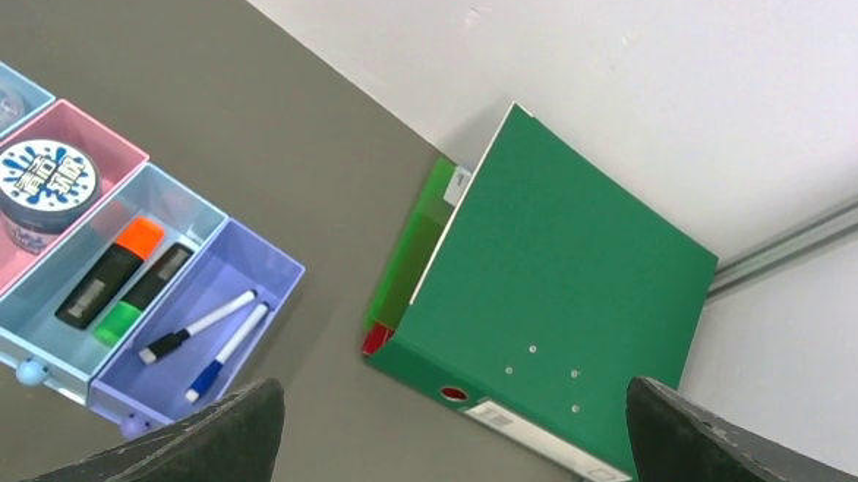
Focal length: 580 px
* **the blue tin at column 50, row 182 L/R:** Left.
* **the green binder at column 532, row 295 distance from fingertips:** 43 cm.
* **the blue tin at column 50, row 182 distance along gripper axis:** 25 cm.
